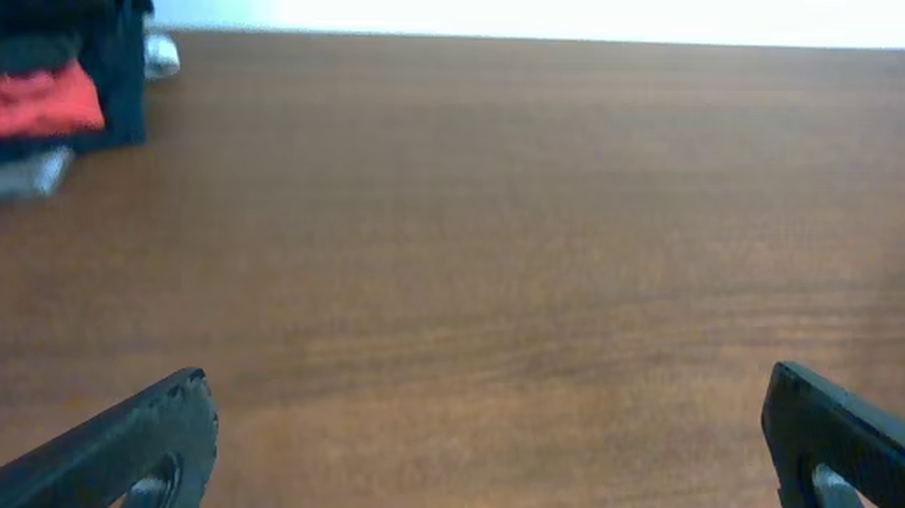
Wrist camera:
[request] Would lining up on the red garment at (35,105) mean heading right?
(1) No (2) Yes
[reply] 1
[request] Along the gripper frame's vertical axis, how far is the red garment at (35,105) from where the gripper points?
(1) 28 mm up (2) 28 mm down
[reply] 2
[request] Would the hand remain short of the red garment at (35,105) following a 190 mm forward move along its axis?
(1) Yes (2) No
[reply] 1
